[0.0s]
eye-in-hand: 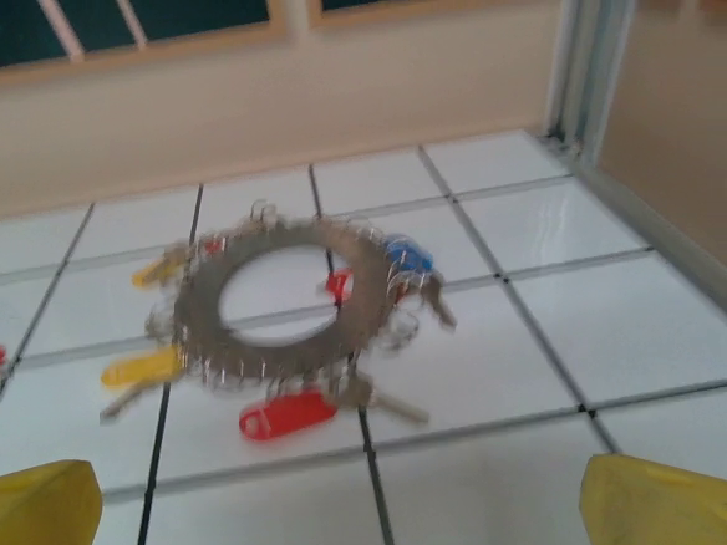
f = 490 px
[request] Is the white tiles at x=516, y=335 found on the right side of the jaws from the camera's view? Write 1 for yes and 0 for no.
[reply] 1
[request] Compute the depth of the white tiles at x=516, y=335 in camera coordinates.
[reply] 26.0 cm
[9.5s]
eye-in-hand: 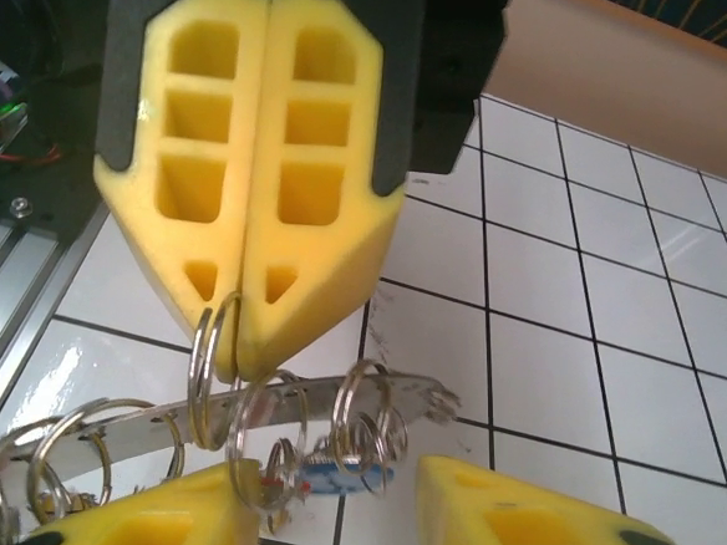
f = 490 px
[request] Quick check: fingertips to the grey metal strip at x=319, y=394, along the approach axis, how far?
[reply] 1.4 cm
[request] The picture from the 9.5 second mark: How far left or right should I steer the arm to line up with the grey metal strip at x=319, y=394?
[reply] Left 0.4 cm
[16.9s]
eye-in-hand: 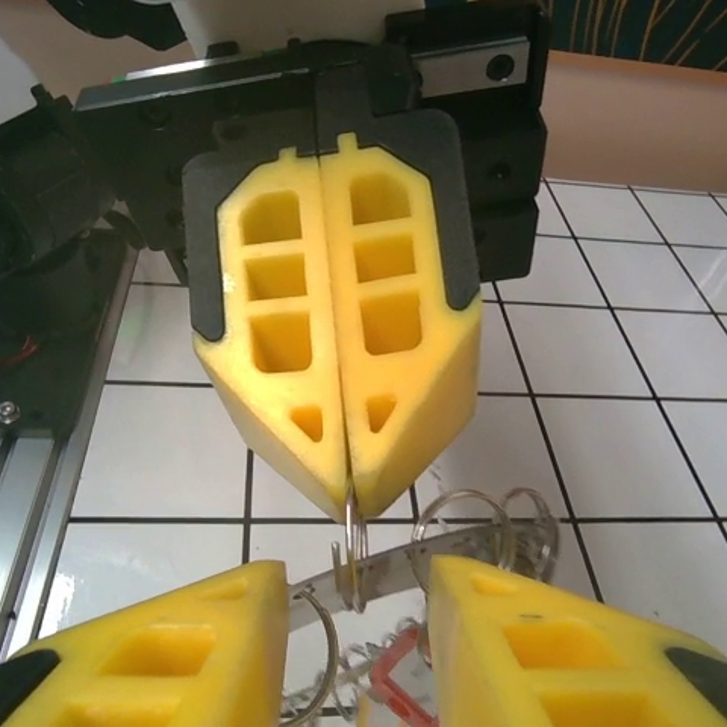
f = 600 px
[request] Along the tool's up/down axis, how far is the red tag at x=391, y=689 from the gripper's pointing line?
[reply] Down 19.5 cm
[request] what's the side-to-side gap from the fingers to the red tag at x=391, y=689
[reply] Right 1.9 cm
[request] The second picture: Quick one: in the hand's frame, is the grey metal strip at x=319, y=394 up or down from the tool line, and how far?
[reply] Up 1.1 cm
